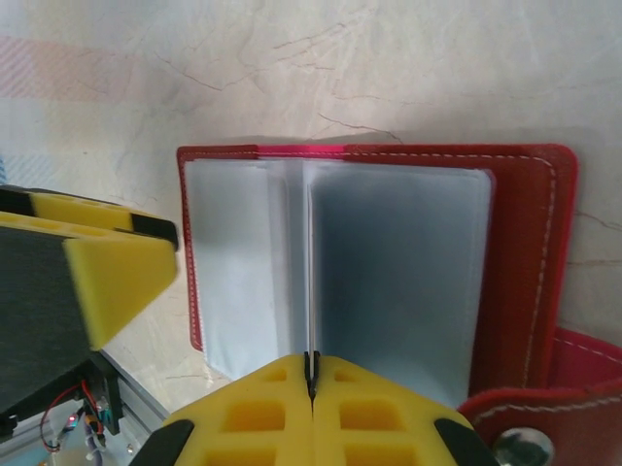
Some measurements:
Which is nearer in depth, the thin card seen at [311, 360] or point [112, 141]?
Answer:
The thin card seen at [311, 360]
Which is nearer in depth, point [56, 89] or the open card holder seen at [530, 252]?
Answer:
The open card holder seen at [530, 252]
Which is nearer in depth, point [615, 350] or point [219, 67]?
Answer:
Point [615, 350]
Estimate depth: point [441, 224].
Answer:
9.6 centimeters
